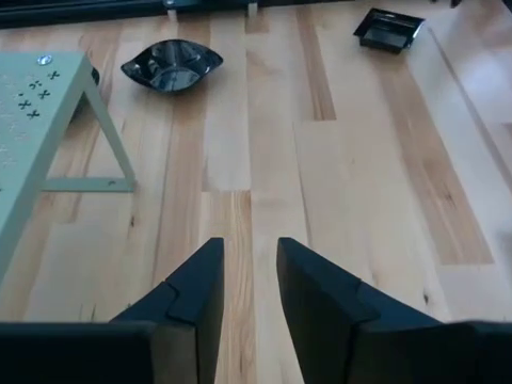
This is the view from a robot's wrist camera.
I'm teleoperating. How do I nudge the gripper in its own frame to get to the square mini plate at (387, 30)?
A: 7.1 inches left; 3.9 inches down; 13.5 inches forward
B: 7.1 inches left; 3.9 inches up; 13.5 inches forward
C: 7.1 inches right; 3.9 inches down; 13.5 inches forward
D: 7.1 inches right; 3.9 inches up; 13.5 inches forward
D
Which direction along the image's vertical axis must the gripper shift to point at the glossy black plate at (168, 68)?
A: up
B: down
A
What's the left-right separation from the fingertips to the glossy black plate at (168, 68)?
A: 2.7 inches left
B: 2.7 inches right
A
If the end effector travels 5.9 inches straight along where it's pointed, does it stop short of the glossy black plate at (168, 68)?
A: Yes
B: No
A
